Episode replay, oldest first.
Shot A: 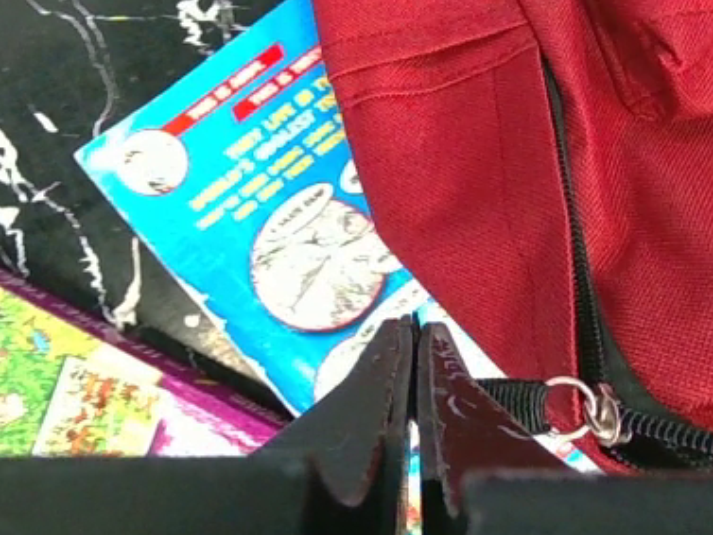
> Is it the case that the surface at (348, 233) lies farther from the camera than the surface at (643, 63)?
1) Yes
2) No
1
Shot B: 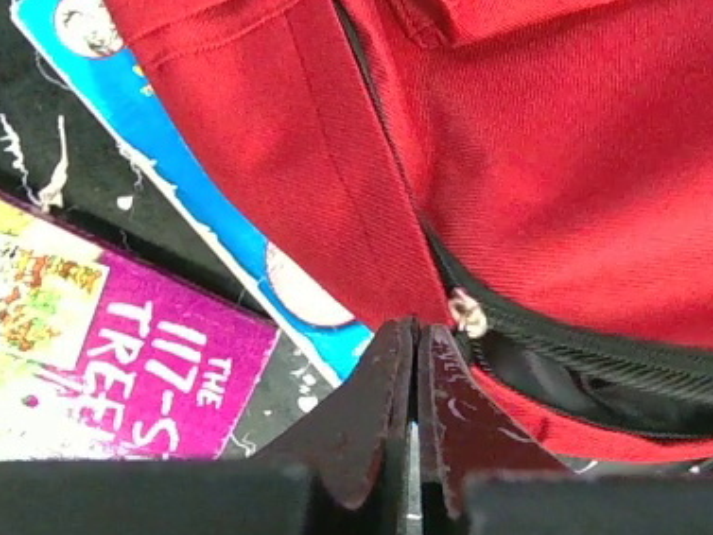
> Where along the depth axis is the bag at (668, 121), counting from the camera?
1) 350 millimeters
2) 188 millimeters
2
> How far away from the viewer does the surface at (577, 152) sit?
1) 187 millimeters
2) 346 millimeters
1
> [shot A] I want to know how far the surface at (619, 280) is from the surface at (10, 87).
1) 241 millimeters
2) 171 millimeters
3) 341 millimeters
1
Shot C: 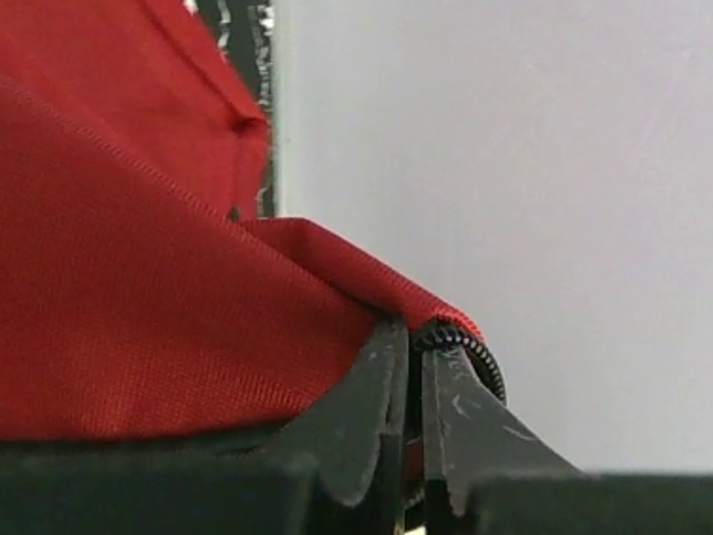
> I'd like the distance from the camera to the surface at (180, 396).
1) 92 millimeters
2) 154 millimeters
2
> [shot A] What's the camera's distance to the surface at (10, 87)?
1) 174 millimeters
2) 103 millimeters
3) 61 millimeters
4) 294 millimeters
4
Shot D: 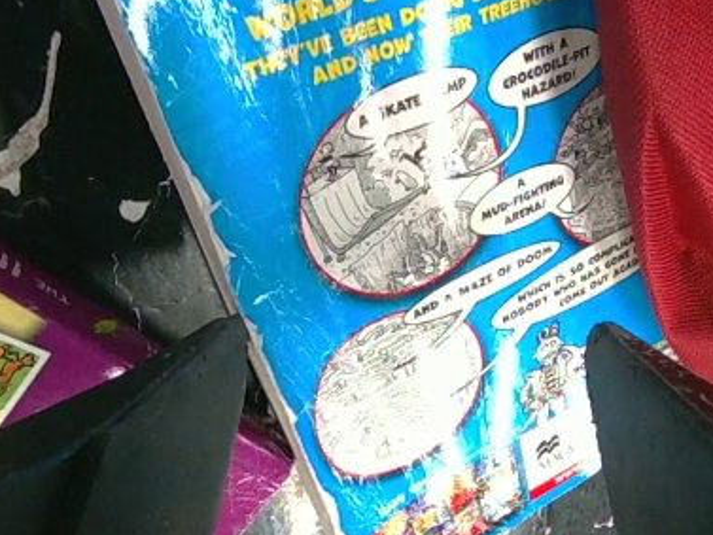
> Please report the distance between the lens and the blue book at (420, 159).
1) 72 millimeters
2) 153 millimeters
2
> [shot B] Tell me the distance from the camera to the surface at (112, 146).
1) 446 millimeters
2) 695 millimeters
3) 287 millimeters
3
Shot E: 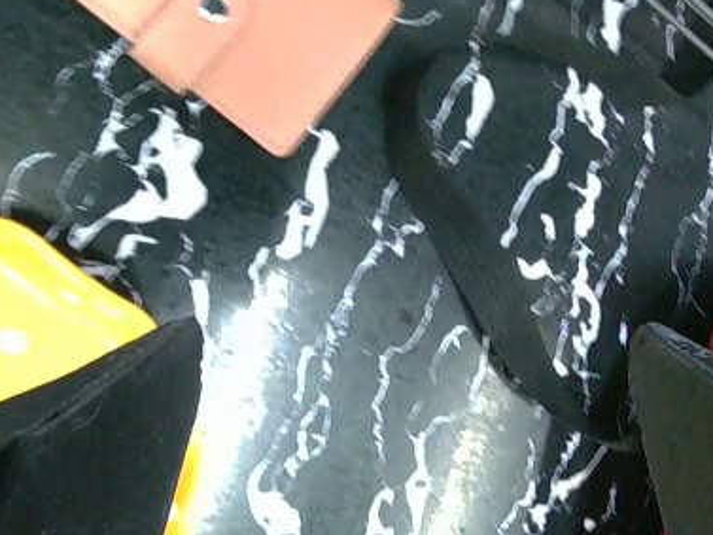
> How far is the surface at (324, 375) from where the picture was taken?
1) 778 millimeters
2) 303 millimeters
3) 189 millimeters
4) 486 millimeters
2
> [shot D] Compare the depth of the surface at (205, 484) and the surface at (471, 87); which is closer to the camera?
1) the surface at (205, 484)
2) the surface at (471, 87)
1
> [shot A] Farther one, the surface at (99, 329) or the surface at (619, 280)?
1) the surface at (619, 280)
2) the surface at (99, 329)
2
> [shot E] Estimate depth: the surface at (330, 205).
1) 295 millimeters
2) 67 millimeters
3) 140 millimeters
1
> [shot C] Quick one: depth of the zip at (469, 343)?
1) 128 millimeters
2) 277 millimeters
1
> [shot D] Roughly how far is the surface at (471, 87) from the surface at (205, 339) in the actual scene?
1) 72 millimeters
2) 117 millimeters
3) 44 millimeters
1
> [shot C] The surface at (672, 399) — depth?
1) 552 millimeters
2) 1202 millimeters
1
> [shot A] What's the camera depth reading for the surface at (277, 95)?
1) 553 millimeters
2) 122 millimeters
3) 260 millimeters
3
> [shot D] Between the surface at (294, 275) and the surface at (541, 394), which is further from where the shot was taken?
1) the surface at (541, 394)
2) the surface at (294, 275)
1
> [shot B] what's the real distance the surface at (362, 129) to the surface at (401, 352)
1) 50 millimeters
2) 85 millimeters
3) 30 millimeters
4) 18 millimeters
2
